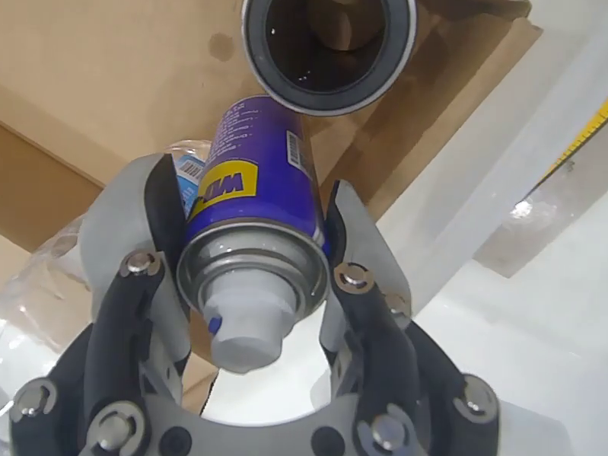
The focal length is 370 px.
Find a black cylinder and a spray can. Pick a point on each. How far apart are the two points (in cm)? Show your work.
Black cylinder: at (328, 10), depth ≈ 16.1 cm
Spray can: at (253, 272), depth ≈ 9.7 cm
Offset across the image ≈ 10.7 cm
Depth offset = 16.1 − 9.7 = 6.4 cm
Total distance = √(offset across the image² + depth offset²) = √(10.7² + 6.4²) = 12.5 cm
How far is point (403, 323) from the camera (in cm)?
8.4
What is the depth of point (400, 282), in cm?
9.6
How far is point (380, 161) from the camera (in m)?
0.139
